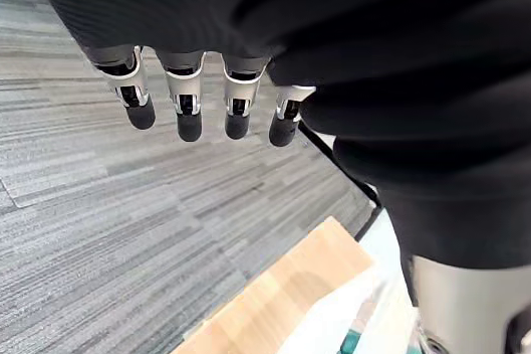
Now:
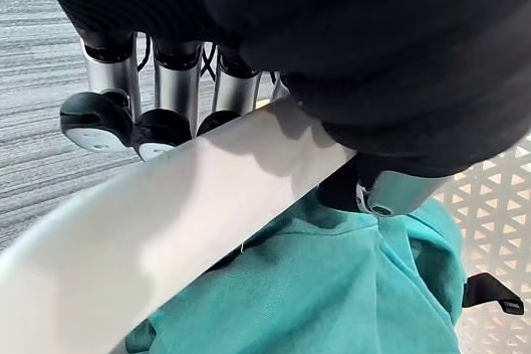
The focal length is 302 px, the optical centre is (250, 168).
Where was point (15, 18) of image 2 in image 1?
out of view
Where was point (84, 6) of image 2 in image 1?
on the gripper
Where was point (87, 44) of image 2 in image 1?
on the gripper
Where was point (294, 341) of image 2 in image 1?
out of view
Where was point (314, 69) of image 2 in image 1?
on the gripper
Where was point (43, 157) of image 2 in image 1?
out of view
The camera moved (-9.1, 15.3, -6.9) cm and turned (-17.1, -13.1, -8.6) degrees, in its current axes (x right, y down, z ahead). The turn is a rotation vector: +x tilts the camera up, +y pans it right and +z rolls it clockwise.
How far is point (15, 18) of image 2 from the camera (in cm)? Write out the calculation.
Match in image 1: out of view, so can't triangulate
Depth ≈ 64.9 cm
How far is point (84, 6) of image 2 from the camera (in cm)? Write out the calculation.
Match in image 1: it moves with the camera, so can't triangulate
Depth ≈ 7.0 cm
